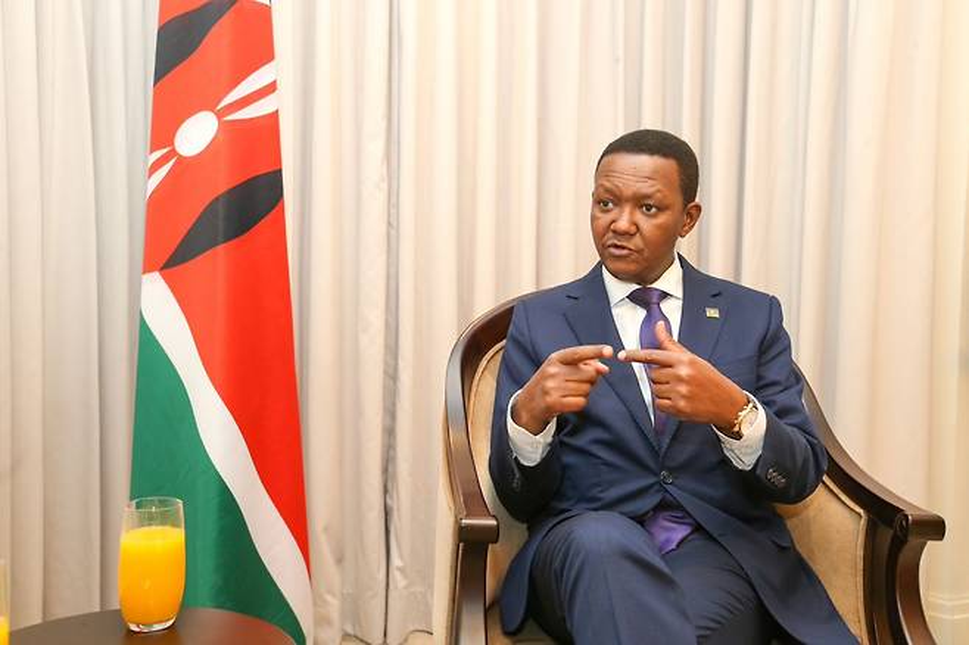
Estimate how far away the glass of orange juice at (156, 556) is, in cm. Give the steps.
Edge pixels: (151, 496), (151, 632)
Physical span: about 20.5 cm
Span in the image = 632 - 496 = 136 px
Focal length: about 1000 px
Distance from the camera = focal length * physical span / span in the image = 1000 * 20.5 / 136 = 150.7 cm
